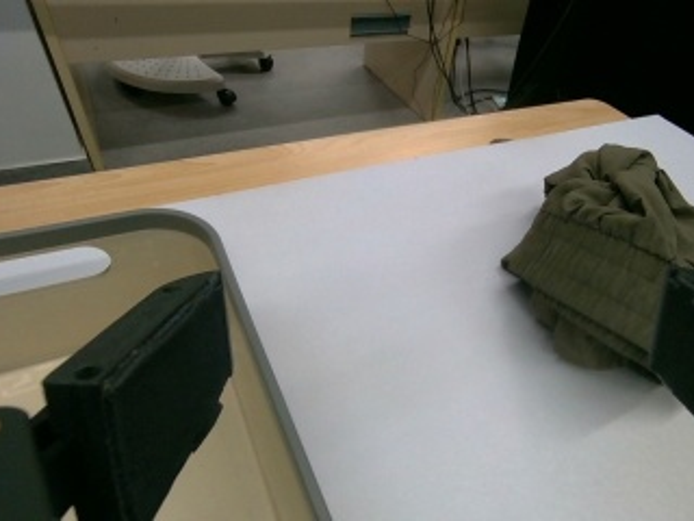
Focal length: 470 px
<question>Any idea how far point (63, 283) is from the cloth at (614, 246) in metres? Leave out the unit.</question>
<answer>0.306</answer>
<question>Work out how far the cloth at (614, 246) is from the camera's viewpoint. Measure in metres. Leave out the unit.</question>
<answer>0.256</answer>
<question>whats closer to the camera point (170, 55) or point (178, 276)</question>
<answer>point (178, 276)</answer>
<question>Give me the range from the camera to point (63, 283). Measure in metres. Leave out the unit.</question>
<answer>0.267</answer>
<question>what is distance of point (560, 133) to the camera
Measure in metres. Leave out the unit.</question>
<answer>0.560</answer>
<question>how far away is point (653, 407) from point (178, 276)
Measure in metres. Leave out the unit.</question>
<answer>0.312</answer>
